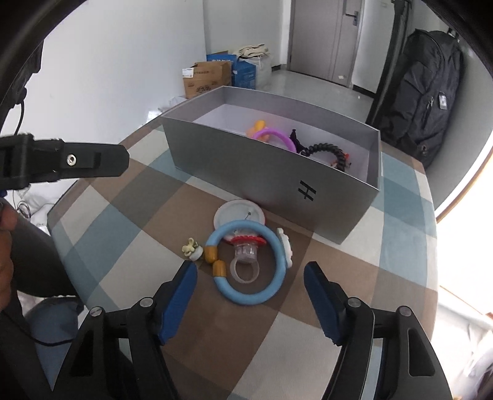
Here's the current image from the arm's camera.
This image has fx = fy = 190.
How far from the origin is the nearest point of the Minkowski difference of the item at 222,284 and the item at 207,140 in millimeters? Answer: 20
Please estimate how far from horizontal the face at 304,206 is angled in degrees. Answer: 89
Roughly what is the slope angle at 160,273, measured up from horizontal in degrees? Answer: 0
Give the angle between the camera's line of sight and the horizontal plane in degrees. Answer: 50
